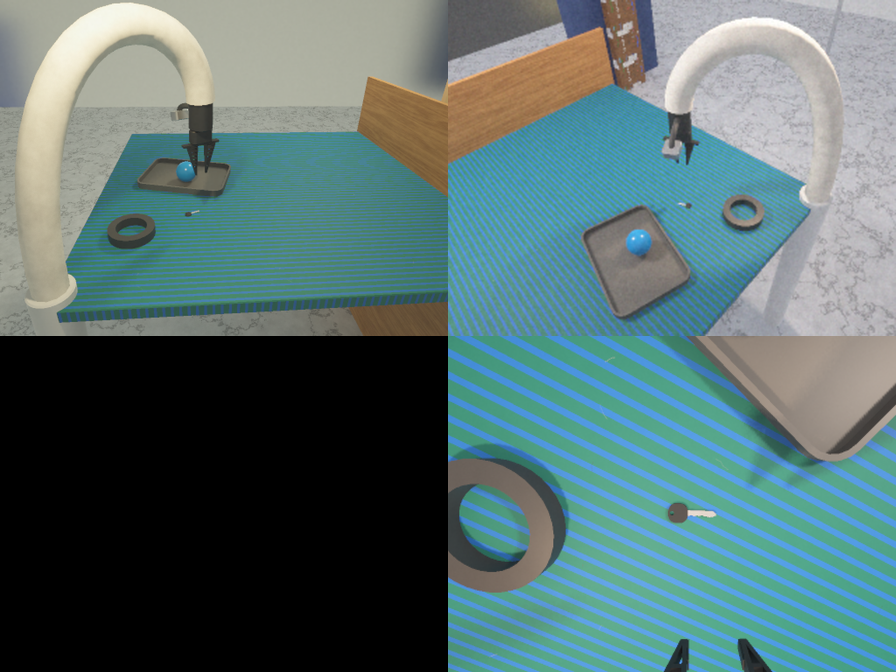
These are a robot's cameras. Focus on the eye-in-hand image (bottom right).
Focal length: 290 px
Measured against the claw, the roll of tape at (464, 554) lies left.
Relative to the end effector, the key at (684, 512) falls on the left.
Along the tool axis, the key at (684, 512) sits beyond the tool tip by 134 millimetres.
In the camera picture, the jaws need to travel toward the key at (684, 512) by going up.
